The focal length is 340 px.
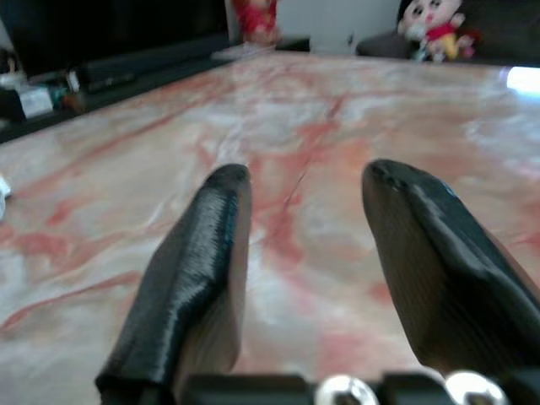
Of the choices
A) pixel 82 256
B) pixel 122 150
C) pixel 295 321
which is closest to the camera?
pixel 295 321

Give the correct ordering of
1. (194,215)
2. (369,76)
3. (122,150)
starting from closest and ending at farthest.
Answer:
(194,215), (122,150), (369,76)

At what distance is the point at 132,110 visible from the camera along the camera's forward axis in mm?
557

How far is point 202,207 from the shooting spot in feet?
0.223

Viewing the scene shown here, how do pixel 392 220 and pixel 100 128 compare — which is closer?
pixel 392 220

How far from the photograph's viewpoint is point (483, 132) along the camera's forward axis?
0.398 meters

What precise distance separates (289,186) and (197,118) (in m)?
0.234

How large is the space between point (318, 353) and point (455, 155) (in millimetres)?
270

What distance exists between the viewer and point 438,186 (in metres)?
0.073

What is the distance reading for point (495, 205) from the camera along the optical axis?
11.05 inches

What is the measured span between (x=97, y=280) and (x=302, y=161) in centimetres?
22.1

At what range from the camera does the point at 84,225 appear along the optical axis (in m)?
0.296

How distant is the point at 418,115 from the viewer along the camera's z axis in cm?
45.1

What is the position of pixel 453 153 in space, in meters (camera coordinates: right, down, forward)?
(0.194, -0.046, 0.357)

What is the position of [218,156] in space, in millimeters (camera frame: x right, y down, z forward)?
(-55, -47, 387)

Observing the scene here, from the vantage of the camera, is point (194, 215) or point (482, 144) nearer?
point (194, 215)

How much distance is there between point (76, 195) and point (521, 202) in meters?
0.403

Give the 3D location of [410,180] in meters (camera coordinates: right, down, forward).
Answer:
(0.031, -0.004, 0.075)

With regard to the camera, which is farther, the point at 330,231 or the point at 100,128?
the point at 100,128

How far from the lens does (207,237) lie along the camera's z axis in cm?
6.2

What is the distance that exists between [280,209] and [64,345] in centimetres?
17.7

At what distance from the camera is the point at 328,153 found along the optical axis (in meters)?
0.374

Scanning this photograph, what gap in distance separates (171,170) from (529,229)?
32.2 centimetres
